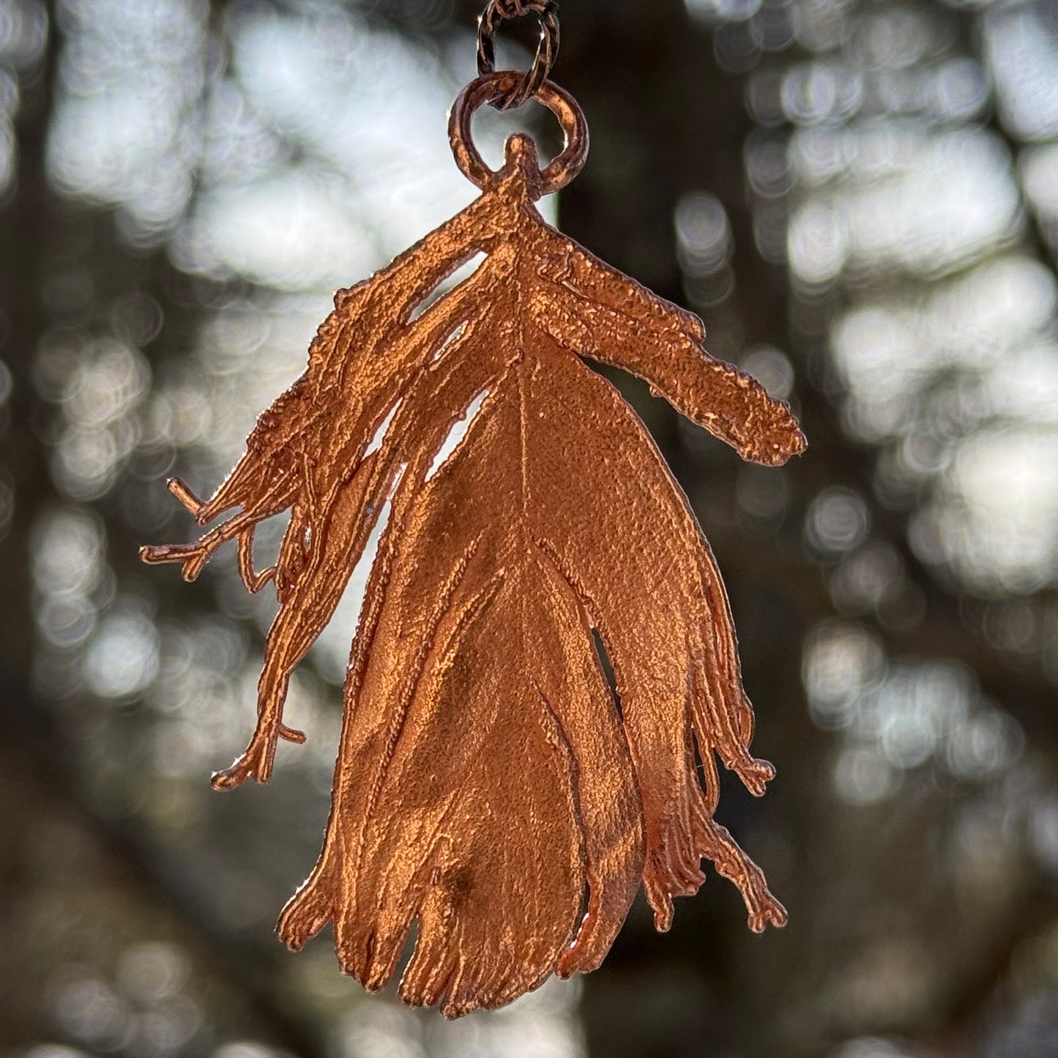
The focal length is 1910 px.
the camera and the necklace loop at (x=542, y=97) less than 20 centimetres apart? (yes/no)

yes

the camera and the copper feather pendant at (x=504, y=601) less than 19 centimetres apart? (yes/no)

yes

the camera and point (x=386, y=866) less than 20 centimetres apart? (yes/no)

yes

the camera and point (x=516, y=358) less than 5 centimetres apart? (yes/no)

no

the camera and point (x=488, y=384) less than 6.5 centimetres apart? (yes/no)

no

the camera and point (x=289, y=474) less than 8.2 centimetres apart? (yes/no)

no

